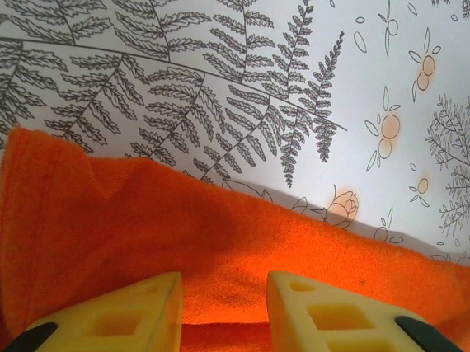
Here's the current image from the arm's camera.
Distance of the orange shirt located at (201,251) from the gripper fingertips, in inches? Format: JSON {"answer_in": 0.5}
